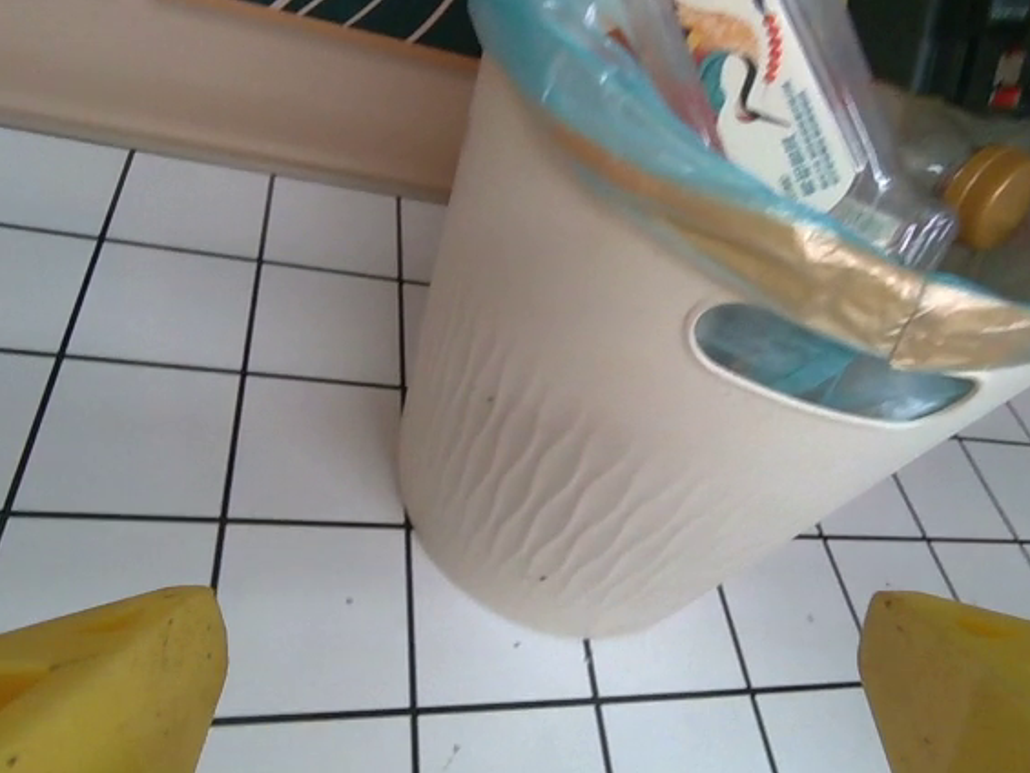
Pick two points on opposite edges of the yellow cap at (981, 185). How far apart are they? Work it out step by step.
Actual size ≈ 3.2 cm
Edge pixels: (959, 167), (1022, 217)
Size in the image = √((1022 − 959)² + (217 − 167)²) = 80 px
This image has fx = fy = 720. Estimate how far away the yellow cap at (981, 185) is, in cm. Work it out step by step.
Depth = focal length × actual size / size in the image = 720 × 3.2 / 80 = 28.8 cm
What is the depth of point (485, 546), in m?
0.360
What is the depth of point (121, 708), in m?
0.072
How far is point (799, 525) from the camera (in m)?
0.300
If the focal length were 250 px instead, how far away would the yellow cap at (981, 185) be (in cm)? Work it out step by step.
Depth = focal length × actual size / size in the image = 250 × 3.2 / 80 = 10.0 cm
